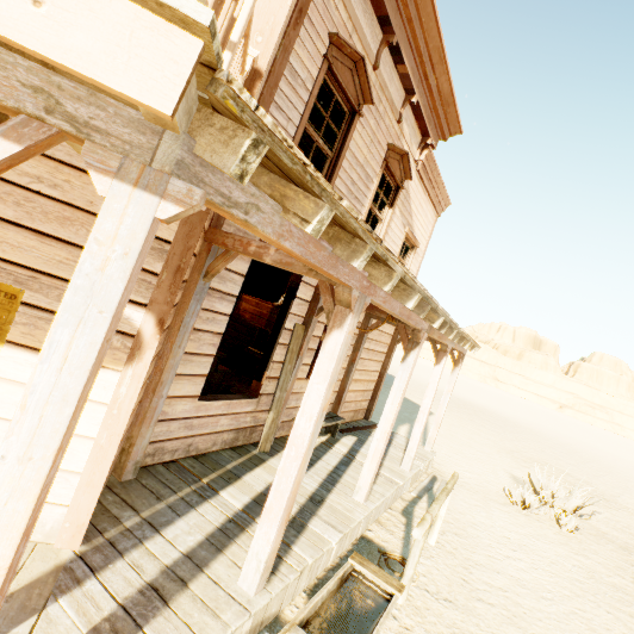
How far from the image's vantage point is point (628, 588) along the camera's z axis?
703 cm

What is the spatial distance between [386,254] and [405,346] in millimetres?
3107

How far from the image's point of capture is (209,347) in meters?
4.80

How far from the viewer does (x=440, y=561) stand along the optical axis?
222 inches

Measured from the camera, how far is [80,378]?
1.46 m

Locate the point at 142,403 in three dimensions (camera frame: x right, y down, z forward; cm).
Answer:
(-183, 90, 417)

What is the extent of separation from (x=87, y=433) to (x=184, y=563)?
1.36m

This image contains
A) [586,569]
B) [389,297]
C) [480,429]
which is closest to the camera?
[389,297]

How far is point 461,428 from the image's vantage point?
17795mm

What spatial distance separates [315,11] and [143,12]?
14.7 feet

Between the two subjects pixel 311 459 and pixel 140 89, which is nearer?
pixel 140 89

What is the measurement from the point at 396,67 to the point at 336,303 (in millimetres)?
5345

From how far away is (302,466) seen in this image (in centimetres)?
328

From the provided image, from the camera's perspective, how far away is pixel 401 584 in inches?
154

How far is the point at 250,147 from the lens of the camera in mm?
1389

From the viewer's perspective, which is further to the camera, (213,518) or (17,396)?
(213,518)

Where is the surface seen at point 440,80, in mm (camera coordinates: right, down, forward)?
(2372, -4538, 6948)

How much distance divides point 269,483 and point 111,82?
199 inches

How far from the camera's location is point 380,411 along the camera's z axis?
48.8ft

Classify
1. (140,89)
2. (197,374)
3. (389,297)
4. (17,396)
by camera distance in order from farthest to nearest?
(197,374), (389,297), (17,396), (140,89)

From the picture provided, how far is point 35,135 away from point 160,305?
5.85 feet

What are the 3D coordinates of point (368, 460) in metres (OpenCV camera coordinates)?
(0.76, 2.05, 5.60)
